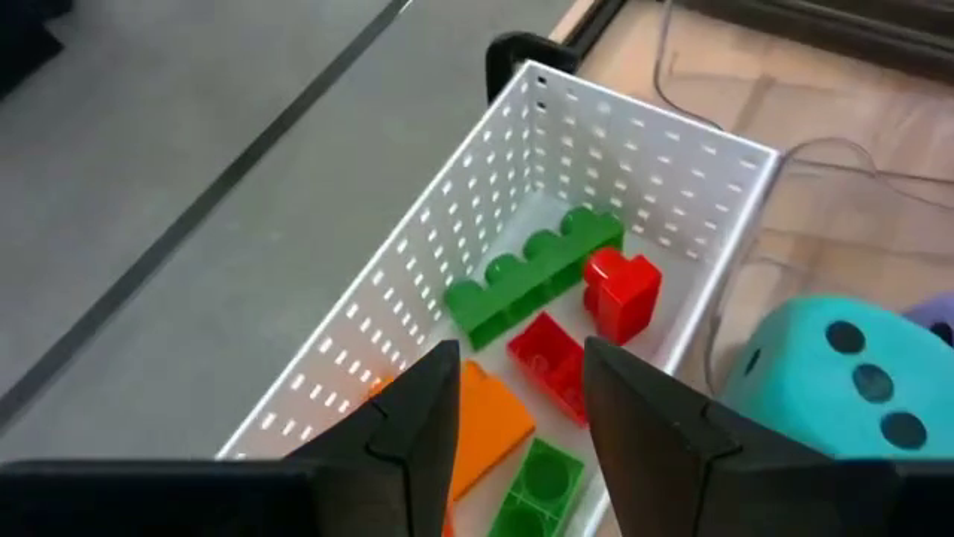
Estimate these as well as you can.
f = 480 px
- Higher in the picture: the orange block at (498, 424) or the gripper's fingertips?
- The gripper's fingertips
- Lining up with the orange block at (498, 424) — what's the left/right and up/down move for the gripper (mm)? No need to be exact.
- Left by 1mm; down by 118mm
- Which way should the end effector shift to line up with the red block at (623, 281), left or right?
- Right
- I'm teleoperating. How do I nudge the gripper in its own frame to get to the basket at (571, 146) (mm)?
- Right by 47mm; up by 26mm; forward by 224mm
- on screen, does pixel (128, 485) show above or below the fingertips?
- Below
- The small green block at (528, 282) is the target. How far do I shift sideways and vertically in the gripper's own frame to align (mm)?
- Right by 19mm; down by 55mm
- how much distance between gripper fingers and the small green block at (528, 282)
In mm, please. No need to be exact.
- 200mm
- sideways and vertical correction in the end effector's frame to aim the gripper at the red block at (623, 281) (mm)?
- Right by 69mm; down by 41mm
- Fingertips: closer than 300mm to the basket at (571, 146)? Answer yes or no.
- Yes
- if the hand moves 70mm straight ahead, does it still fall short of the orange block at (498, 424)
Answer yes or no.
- Yes
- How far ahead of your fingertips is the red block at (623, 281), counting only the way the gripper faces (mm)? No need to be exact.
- 156mm
